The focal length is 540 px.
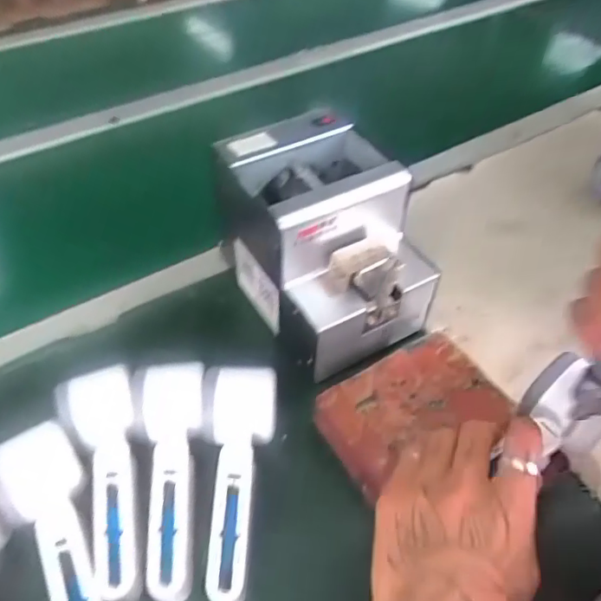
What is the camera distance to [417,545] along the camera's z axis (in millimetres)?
293

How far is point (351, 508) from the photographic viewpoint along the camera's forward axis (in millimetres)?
401

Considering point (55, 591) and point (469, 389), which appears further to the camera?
point (469, 389)

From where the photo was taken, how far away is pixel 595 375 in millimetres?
305

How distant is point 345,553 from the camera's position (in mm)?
381

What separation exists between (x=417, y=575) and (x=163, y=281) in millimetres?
369

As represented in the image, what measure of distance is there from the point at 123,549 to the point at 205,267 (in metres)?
0.290

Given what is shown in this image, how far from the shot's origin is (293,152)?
45.4 centimetres

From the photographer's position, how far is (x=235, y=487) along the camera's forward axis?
0.372 m

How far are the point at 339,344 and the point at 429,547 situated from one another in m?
0.187

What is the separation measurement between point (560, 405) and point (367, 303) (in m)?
0.153

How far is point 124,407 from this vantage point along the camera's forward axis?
1.333ft

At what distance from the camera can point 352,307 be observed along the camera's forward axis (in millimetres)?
428

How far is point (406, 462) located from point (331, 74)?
2.547ft

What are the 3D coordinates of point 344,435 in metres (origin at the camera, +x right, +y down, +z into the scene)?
(0.032, 0.099, 0.399)

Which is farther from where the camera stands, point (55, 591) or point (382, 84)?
point (382, 84)

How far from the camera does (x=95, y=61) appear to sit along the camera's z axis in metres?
1.342

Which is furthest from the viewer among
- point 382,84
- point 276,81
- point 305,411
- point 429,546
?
point 382,84

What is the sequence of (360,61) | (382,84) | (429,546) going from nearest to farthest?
1. (429,546)
2. (360,61)
3. (382,84)

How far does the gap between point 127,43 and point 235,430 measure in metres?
1.160

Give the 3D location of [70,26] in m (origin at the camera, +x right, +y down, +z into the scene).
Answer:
(-0.445, -0.531, 1.046)

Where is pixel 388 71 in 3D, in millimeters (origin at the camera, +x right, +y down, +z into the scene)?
(171, -447, 1060)

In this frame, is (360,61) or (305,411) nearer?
(305,411)
